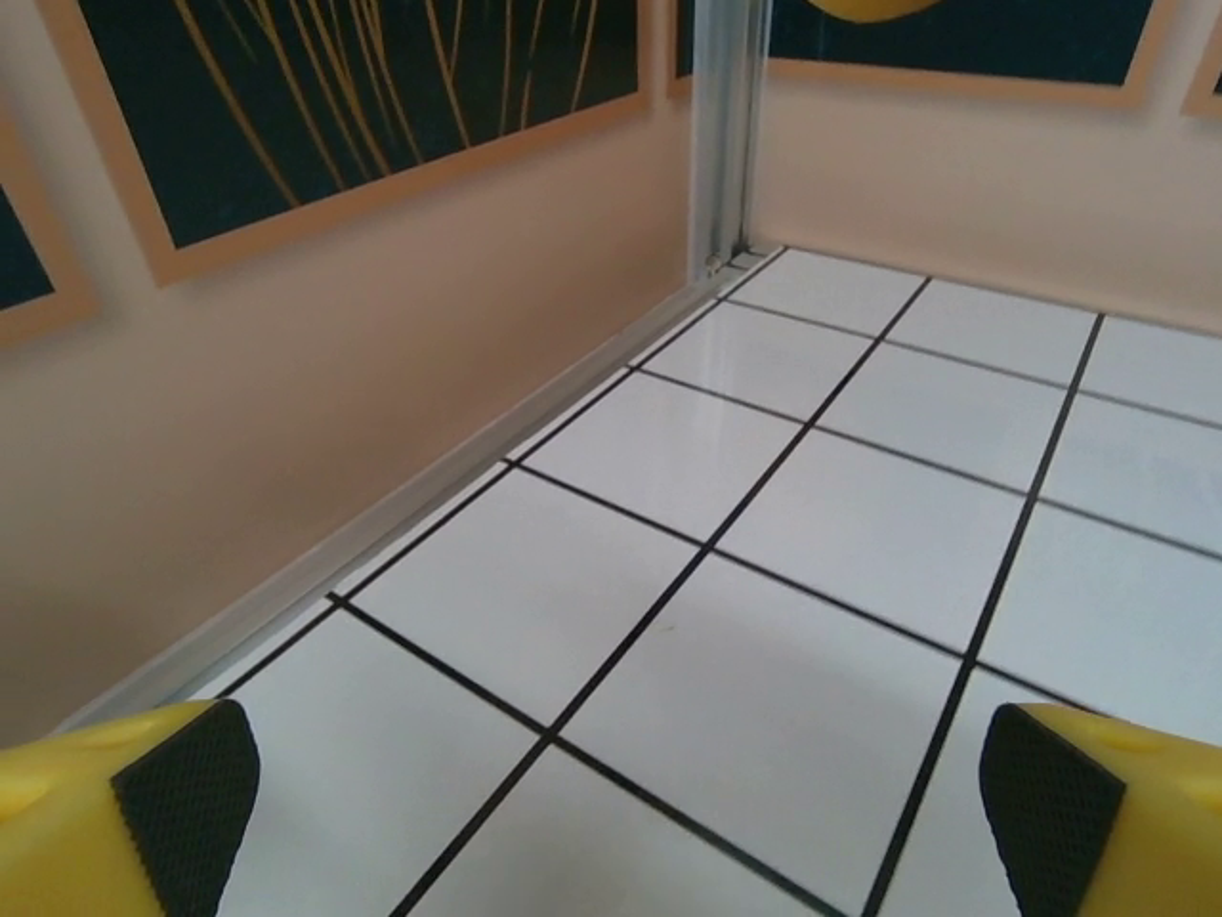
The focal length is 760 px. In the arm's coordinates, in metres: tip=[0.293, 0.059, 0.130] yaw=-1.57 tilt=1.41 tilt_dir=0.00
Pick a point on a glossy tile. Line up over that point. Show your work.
Glossy tile: at (902, 539)
Spot straight below the gripper: below the image
Gap right in the image ~ 0.113 m
Gap up in the image ~ 0.168 m
Image right, in the arm's axes = (cos(yaw), sin(yaw)) = (cos(-1.57), sin(-1.57)) = (0.001, -1.000)
Image up, in the arm's axes = (-sin(yaw), cos(yaw)) = (1.000, 0.001)
Move = gap right * image right + gap up * image up = 0.113 * (0.001, -1.000) + 0.168 * (1.000, 0.001) = (0.168, -0.113) m
New position = tip + move = (0.293, 0.059) + (0.168, -0.113) = (0.461, -0.054) m
Length of the move = sqrt(0.168**2 + (-0.113)**2) = 0.202 m
Already lined up (within 0.02 m)? 0.202 >= 0.02, so no
